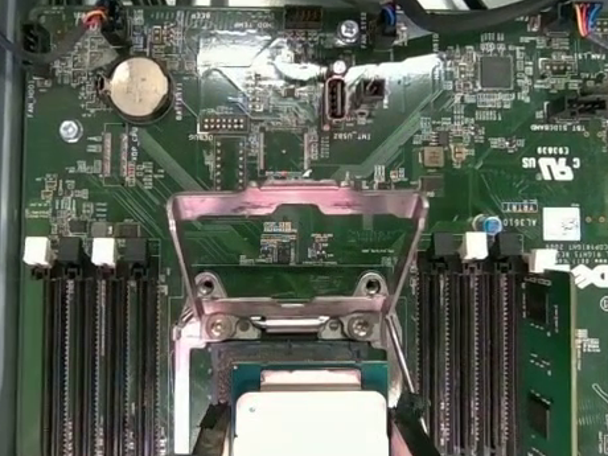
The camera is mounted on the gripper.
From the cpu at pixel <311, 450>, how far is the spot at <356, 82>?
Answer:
Around 11.8 cm, point to point.
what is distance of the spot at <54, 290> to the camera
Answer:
The depth is 17.0 cm.
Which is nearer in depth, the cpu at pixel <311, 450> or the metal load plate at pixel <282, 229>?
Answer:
The cpu is nearer the lens.
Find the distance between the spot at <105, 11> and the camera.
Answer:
Somewhere near 15.8 cm.
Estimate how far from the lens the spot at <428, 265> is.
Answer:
About 17.7 cm from the camera.
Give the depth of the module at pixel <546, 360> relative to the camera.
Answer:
The module at pixel <546, 360> sits about 16.4 cm away.
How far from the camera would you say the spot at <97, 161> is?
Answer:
17.5 cm from the camera.
